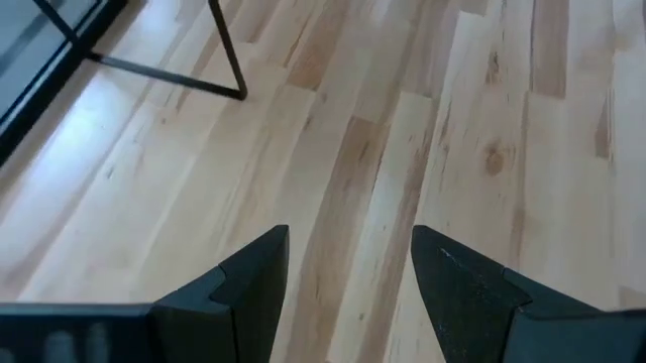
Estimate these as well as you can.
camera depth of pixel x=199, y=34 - 39.4 centimetres.
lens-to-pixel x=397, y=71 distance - 37.4 centimetres.
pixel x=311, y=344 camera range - 26.6 centimetres.
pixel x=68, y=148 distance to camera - 33.4 centimetres.
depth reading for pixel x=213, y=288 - 6.4 centimetres.
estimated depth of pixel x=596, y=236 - 30.0 centimetres.
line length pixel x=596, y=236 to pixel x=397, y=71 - 25.6 centimetres.
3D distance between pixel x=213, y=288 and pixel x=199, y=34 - 40.9 centimetres.
